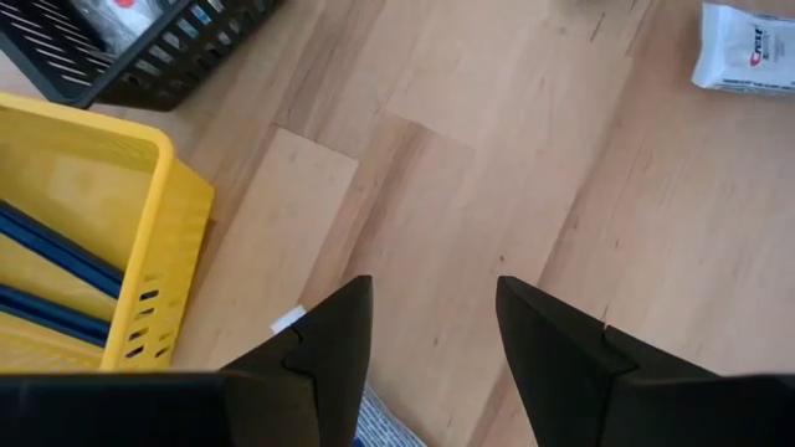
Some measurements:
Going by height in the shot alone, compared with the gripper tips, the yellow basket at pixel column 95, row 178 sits higher.
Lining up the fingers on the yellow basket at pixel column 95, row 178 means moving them 152 mm to the left and 14 mm up.
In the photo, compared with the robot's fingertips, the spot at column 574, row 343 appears lower.
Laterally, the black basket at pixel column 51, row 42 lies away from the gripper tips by 146 mm to the left.
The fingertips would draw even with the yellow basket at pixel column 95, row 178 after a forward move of 83 mm.
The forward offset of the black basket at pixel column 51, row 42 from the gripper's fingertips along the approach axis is 73 mm.
